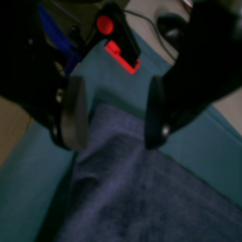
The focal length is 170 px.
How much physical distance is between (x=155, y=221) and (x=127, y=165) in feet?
0.221

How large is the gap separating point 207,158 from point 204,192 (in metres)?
0.062

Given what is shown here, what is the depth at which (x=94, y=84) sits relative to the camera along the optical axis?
8.85 inches

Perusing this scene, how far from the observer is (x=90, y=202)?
0.159 meters

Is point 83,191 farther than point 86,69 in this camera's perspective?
No

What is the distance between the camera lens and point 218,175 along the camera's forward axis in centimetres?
31.1

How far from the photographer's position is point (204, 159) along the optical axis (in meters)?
0.304

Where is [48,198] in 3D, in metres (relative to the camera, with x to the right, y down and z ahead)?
(-0.063, 0.068, 0.152)

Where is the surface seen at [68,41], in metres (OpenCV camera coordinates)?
(-0.088, -0.132, 0.289)

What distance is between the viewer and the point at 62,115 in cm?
7.9

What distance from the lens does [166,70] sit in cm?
32.9

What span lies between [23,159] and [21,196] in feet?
0.097

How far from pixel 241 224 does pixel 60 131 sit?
0.347m

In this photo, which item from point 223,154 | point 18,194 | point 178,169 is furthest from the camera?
point 223,154

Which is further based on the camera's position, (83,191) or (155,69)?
(155,69)

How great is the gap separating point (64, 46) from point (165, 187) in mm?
264

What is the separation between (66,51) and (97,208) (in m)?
0.244

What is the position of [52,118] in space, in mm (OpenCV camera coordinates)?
(-32, -1, 79)

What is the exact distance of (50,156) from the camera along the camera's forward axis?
163 millimetres

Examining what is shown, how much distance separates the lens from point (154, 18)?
37.7 cm

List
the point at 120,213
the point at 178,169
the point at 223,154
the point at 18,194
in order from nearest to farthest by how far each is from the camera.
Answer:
1. the point at 18,194
2. the point at 120,213
3. the point at 178,169
4. the point at 223,154

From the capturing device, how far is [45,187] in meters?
0.153

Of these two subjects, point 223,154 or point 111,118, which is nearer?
point 111,118
